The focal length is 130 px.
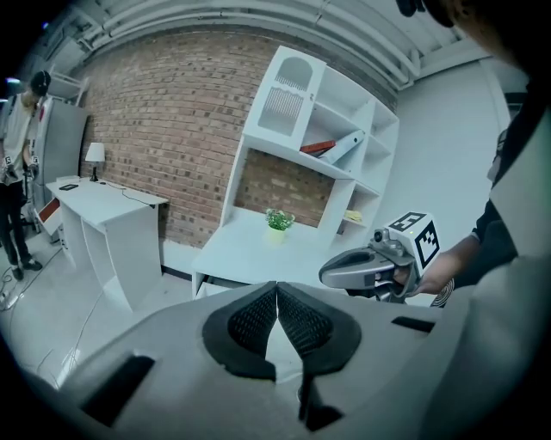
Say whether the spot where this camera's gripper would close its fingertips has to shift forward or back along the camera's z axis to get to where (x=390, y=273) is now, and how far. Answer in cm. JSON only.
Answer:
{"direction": "forward", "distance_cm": 2.9}

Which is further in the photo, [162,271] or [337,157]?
[162,271]

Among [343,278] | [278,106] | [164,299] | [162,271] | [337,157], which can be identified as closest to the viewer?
[343,278]

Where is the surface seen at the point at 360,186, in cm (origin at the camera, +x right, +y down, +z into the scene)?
(58.2, -21.7, 79.1)

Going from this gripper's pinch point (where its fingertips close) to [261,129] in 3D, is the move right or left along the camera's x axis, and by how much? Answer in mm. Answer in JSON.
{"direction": "left", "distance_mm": 79}

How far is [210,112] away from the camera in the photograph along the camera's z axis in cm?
74.7

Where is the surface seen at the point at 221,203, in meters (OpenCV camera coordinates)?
(-0.419, -0.118, 0.965)

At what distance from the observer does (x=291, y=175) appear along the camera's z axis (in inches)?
38.19

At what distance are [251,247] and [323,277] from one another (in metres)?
0.471

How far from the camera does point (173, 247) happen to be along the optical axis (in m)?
0.990

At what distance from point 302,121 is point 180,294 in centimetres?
154.2

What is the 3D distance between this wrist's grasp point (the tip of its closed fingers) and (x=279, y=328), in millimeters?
426

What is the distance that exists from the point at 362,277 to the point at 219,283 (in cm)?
62.3

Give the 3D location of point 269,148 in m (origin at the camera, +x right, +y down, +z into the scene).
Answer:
(-0.039, -0.421, 0.723)

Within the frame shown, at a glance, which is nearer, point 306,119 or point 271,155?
point 306,119

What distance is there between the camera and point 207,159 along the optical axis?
2.799ft

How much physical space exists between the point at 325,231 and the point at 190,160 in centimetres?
114.7

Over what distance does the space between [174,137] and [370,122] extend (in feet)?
4.630

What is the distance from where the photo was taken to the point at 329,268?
18.2 cm

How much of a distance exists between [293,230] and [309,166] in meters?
0.494

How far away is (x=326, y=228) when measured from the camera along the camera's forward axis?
3.009 ft

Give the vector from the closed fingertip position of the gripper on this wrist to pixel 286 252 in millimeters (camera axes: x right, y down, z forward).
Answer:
(48, 126, 561)

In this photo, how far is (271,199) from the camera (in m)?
1.006

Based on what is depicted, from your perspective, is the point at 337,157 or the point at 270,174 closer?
the point at 337,157

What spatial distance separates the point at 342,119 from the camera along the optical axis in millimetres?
618

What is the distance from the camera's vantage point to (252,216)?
3.091ft

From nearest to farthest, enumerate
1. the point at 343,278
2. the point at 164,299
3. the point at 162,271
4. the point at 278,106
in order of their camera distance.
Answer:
the point at 343,278
the point at 278,106
the point at 164,299
the point at 162,271
